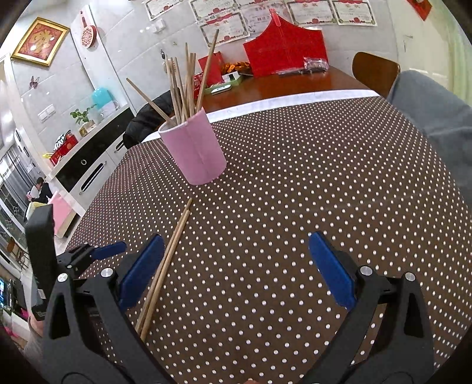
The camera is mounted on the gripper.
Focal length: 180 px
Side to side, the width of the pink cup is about 76 millimeters.
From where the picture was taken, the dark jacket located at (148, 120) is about 774 millimeters away.
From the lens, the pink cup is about 255 millimeters away.
